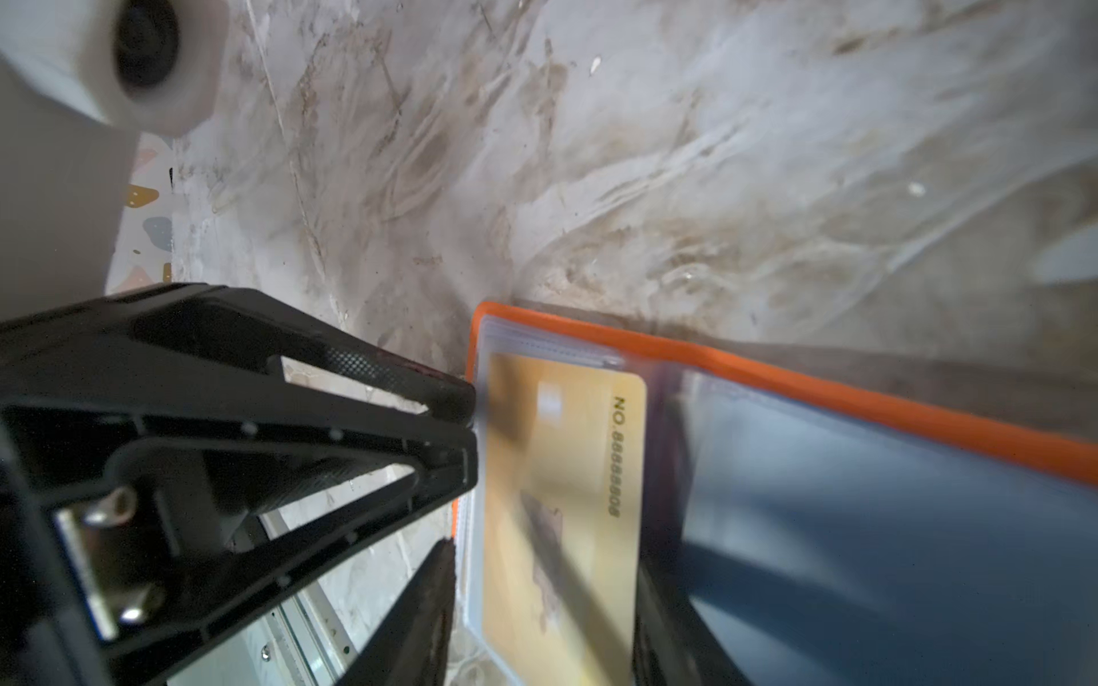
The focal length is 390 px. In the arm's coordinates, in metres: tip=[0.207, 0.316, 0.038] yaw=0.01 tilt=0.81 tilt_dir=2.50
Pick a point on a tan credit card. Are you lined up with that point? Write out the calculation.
Tan credit card: pixel (566, 413)
Going straight down, the gripper lands at: (555, 548)
Error right in the picture ≈ 0.005 m
Error up in the picture ≈ 0.033 m
Picture right, in the arm's axes = (cos(yaw), sin(yaw)) = (cos(0.01), sin(0.01)) = (1.000, 0.010)
Picture up, in the arm's axes = (-sin(yaw), cos(yaw)) = (-0.010, 1.000)
Move = error right · picture right + error up · picture up = 0.005 · (1.000, 0.010) + 0.033 · (-0.010, 1.000) = (0.005, 0.033) m
New position = tip + move = (0.207, 0.316) + (0.005, 0.033) = (0.212, 0.349) m
Length of the move = √(0.005² + 0.033²) = 0.033 m
Lined up (within 0.02 m)? 0.033 ≥ 0.02, so no
